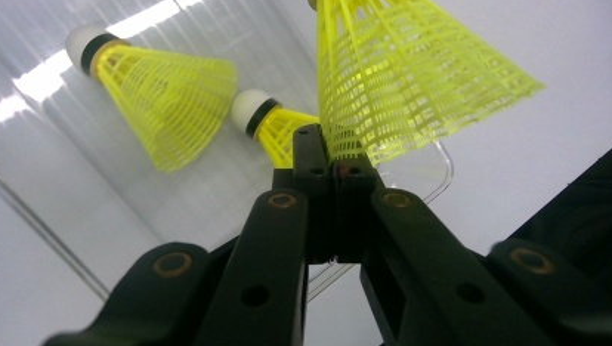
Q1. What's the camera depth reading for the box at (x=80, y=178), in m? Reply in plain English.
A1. The box at (x=80, y=178) is at a depth of 0.187 metres.

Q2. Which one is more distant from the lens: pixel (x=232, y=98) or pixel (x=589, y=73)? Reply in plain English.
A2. Between pixel (x=232, y=98) and pixel (x=589, y=73), the object deeper in the scene is pixel (x=589, y=73).

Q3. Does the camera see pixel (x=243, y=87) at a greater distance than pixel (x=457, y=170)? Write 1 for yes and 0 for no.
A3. 0

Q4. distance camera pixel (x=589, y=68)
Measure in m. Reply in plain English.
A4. The distance between the lens and pixel (x=589, y=68) is 0.262 metres.

